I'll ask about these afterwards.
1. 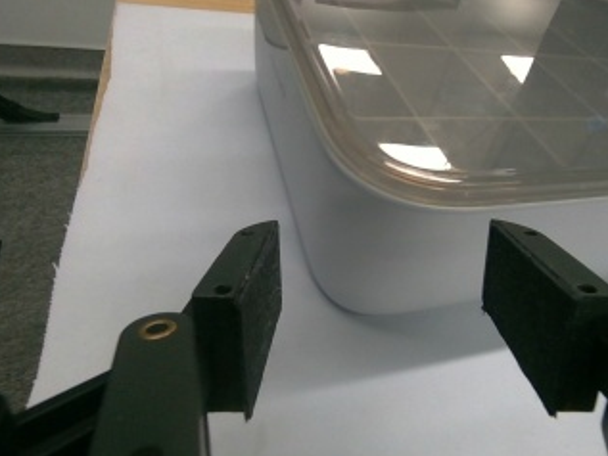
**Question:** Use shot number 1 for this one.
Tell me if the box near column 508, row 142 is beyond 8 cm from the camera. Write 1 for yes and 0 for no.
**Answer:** 1

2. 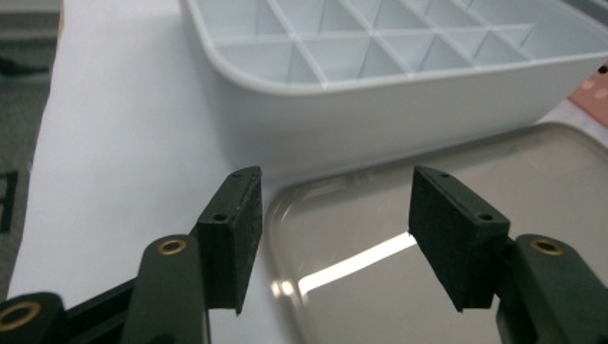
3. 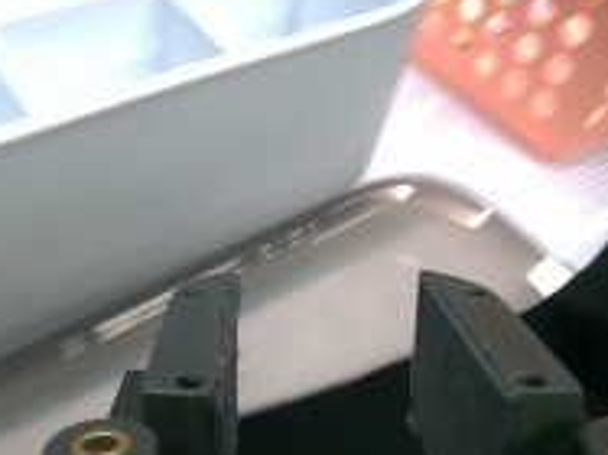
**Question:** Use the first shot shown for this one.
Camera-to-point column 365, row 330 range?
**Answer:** 18.1 cm.

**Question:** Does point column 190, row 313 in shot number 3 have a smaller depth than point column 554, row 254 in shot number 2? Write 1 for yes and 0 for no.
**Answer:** 0

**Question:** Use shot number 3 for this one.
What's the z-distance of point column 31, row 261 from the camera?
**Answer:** 17.1 cm.

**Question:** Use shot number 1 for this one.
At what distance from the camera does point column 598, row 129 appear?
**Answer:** 22.1 cm.

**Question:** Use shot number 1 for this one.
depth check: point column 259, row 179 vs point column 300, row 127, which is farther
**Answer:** Point column 259, row 179.

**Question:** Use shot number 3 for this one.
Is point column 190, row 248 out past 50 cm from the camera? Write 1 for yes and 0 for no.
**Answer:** 0

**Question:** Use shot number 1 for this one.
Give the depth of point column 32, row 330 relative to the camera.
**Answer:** 80.9 cm.

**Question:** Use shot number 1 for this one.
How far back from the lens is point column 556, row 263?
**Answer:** 7.7 cm.

